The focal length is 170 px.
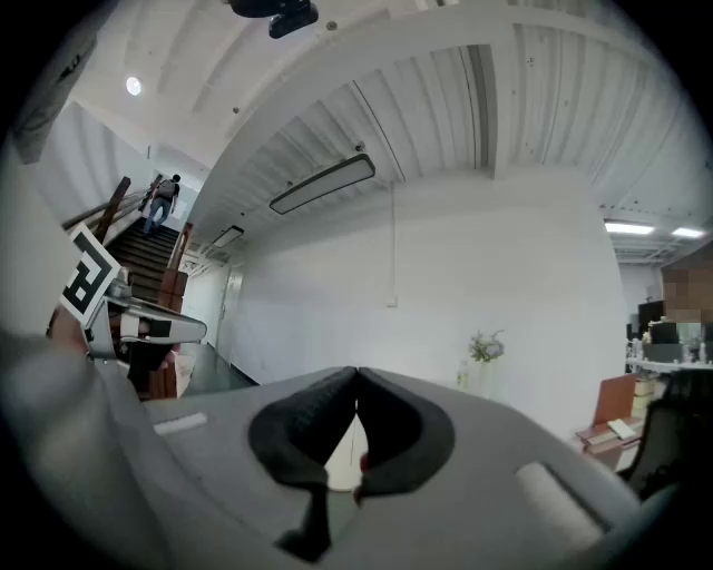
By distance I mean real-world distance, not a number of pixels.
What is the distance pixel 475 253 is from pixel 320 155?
65.11 inches

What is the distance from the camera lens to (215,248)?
334.8 centimetres

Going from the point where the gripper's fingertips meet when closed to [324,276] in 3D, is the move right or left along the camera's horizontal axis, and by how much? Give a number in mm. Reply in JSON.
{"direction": "left", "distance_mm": 352}

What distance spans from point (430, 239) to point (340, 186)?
0.897m

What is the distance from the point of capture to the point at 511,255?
38.27 inches

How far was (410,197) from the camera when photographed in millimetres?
1534

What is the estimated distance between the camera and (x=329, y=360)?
5.075 ft

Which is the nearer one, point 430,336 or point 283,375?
point 430,336

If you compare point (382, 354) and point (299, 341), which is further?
point (299, 341)

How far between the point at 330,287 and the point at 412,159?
153.6 cm

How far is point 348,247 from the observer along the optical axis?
69.52 inches

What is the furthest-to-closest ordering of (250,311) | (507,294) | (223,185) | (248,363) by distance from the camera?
(250,311), (248,363), (223,185), (507,294)

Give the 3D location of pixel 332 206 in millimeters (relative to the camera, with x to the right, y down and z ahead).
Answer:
(-327, -1054, 2097)

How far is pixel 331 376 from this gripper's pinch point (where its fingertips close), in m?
0.015

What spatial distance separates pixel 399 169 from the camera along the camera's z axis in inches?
58.71

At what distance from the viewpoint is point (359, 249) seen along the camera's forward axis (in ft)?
5.528

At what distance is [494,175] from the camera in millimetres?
1110

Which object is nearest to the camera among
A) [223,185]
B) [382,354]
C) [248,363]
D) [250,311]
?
[382,354]

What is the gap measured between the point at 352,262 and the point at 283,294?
1.110 m

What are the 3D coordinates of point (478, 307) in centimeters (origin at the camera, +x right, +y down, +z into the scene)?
(85.4, 15.5, 103.3)

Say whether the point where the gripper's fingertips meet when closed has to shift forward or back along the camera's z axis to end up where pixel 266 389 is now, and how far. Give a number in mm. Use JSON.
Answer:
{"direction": "back", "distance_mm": 36}

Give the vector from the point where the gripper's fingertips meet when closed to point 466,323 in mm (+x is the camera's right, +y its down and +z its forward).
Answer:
(774, 212, 945)

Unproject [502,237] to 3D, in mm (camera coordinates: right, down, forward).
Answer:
(1118, -370, 1028)

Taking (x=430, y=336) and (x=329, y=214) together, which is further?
(x=329, y=214)

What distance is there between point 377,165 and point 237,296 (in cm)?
331.4

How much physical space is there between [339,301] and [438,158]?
1704 millimetres

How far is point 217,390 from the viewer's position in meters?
1.684
